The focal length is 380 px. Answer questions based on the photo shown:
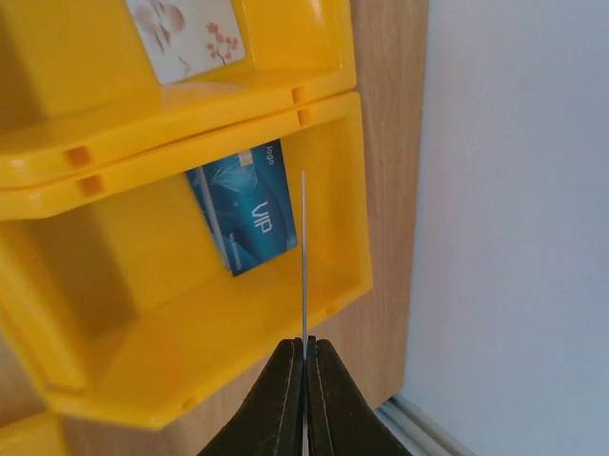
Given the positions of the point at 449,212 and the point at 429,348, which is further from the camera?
the point at 429,348

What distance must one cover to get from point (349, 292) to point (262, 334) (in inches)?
2.14

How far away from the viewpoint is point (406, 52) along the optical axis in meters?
0.29

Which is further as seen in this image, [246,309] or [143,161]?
[246,309]

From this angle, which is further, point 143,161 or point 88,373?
point 88,373

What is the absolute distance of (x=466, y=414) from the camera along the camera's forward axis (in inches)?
15.18

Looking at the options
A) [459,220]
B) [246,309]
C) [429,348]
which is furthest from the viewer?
[429,348]

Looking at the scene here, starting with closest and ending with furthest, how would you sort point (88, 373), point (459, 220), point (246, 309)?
point (88, 373), point (246, 309), point (459, 220)

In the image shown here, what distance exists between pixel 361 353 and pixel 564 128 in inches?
10.38

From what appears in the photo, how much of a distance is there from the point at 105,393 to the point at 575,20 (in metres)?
0.33

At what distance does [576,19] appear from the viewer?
22.0cm

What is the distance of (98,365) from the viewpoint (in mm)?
188

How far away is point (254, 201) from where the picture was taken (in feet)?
0.73

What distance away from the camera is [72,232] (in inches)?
7.32

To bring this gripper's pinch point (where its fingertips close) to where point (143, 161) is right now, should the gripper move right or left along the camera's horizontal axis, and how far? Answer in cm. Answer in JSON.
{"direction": "left", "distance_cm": 5.3}

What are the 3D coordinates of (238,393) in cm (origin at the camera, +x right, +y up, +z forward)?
(-5.0, -13.3, 29.3)

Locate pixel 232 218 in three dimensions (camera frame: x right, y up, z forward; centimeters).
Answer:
(-4.0, 0.4, 21.9)

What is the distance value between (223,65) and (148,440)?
0.831 feet

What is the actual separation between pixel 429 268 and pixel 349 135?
0.768 ft

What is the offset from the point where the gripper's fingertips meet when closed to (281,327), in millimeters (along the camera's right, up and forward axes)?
(-11, -20, 101)

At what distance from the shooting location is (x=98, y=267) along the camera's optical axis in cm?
19.8

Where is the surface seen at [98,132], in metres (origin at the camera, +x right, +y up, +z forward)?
(-0.065, 0.030, 0.119)

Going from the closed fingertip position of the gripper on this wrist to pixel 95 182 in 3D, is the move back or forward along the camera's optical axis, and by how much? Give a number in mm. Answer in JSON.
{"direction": "forward", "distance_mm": 22}

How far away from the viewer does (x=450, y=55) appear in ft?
0.95

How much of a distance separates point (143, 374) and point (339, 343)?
0.21 m

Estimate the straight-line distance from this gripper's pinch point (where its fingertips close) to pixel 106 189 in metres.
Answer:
0.08

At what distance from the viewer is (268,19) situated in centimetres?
18.6
